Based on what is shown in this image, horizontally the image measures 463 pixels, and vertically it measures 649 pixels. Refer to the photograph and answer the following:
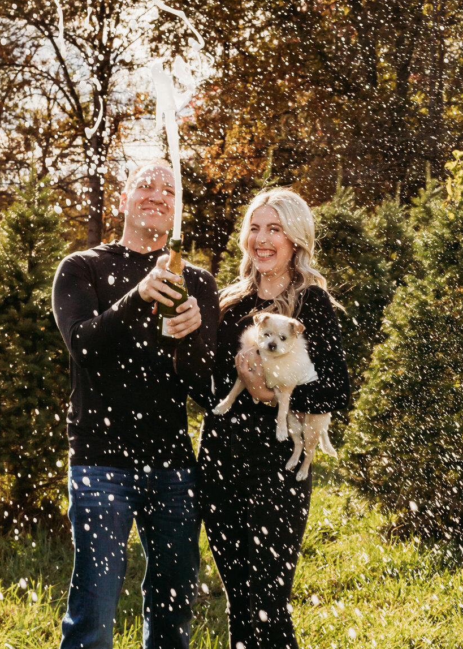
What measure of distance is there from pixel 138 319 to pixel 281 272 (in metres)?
0.82

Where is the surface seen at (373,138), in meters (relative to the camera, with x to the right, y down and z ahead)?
(3.67, -4.79, 18.05)

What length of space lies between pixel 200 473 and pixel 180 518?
0.71 feet

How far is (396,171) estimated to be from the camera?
1775 centimetres

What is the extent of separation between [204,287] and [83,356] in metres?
0.65

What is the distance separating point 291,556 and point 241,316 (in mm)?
1090

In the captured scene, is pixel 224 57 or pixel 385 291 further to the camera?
pixel 224 57

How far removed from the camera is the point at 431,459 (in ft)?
20.0

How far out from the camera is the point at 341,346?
3.06 m

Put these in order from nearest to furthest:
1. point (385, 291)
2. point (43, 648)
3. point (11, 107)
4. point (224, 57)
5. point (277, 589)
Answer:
point (277, 589) → point (43, 648) → point (385, 291) → point (224, 57) → point (11, 107)

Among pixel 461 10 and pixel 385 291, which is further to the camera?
pixel 461 10

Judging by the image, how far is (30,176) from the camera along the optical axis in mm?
6343

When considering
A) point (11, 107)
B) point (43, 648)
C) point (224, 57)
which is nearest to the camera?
point (43, 648)

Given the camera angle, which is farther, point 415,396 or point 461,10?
point 461,10

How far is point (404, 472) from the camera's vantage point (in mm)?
6156

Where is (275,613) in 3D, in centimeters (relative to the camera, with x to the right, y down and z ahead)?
(19, 123, 288)

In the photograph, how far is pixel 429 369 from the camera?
6.30 m

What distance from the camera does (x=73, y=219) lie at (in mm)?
19905

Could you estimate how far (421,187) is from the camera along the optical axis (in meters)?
17.8

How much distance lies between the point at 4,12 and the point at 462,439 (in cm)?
1929

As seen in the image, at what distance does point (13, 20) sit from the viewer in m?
20.3

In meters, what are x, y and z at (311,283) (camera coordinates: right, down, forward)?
(0.36, -0.18, 3.12)

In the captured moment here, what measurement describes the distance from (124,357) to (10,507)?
139 inches
